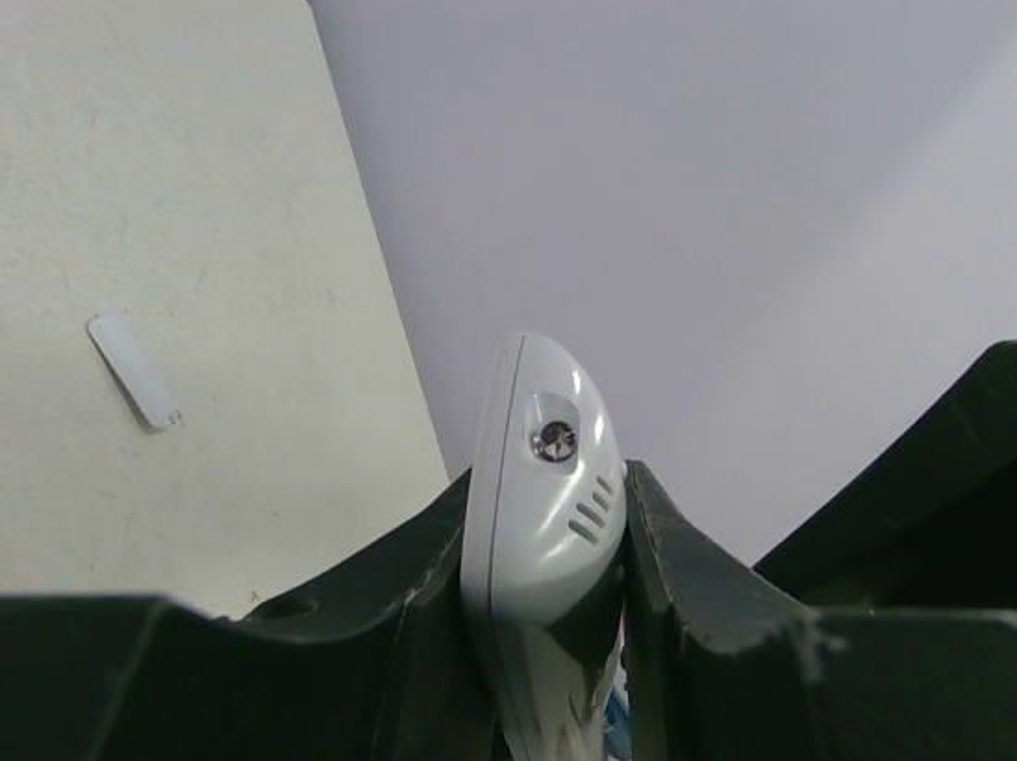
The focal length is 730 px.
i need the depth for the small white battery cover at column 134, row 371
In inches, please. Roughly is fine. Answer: 14 inches
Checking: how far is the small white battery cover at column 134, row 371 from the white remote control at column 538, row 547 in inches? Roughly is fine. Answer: 14 inches
